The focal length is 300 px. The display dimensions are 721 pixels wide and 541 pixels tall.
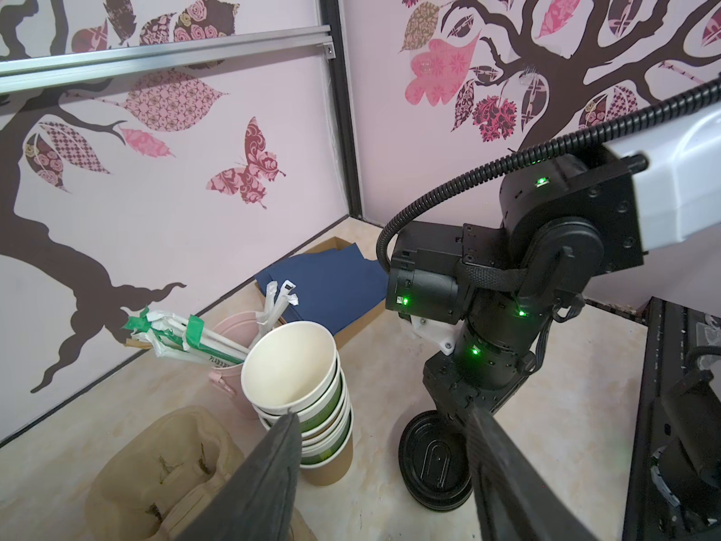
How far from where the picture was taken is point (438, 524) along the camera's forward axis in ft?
1.125

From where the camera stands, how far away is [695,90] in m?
0.130

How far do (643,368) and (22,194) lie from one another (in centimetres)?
93.7

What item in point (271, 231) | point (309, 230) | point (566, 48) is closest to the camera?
point (566, 48)

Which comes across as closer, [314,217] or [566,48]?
[566,48]

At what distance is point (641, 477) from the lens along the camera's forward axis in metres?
0.344

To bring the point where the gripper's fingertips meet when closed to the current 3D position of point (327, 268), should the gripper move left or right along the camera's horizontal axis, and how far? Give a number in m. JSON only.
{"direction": "left", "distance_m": 0.071}

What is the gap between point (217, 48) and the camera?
21.29 inches

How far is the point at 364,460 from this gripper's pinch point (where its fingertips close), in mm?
357

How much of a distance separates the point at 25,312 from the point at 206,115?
1.349 ft

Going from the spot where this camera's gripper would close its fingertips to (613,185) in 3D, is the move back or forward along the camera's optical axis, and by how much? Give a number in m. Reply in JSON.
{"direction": "forward", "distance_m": 0.043}

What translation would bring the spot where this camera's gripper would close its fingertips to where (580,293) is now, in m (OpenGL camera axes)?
(0.122, 0.035, -0.071)

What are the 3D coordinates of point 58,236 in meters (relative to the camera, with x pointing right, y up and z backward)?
(-0.463, 0.050, -0.496)

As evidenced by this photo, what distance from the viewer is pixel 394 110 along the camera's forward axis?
71.0 centimetres

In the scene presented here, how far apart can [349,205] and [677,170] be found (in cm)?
87.4

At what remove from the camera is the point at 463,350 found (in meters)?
0.261

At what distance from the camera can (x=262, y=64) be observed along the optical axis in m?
0.637

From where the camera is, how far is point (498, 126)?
573 mm

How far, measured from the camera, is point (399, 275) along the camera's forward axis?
21.9 cm

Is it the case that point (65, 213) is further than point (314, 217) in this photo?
No

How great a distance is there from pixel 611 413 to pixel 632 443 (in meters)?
0.038

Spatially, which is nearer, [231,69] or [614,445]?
[614,445]

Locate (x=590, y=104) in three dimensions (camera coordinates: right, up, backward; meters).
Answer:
(0.377, 0.254, -0.463)

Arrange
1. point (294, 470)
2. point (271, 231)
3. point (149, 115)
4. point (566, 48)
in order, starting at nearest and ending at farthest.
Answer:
point (294, 470)
point (566, 48)
point (149, 115)
point (271, 231)

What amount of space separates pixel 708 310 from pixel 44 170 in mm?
1076

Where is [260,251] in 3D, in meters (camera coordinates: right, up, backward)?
(-0.250, 0.047, -0.786)

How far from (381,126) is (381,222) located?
27.1 centimetres
